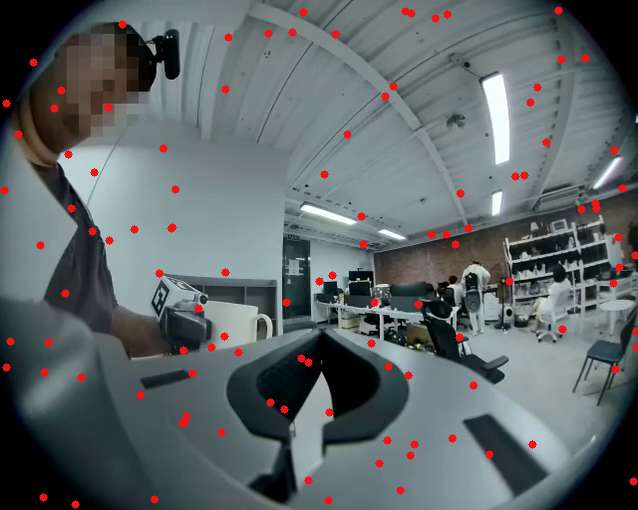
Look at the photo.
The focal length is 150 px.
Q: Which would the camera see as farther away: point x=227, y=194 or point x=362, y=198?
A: point x=362, y=198
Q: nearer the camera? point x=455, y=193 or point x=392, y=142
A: point x=392, y=142
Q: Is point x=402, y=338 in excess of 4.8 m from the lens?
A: no
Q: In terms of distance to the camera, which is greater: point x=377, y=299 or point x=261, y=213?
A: point x=377, y=299
